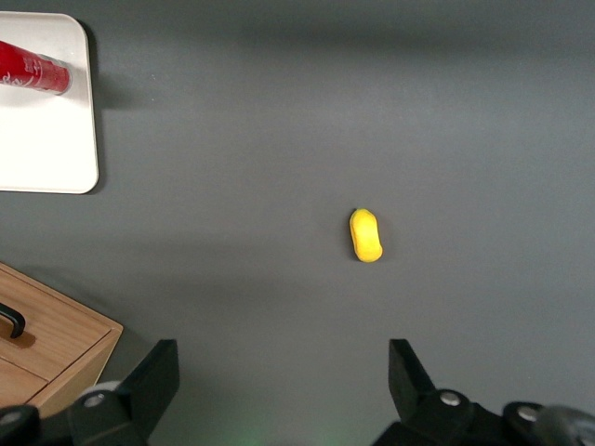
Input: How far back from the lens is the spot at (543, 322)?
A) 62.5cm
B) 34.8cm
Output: A
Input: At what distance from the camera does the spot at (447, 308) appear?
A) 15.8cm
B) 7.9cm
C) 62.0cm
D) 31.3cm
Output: C
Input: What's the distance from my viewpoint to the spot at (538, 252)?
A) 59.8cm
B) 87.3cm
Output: A
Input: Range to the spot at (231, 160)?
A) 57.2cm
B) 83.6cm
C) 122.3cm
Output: A
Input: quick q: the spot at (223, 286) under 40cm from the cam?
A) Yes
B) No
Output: B
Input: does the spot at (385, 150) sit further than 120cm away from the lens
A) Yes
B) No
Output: B
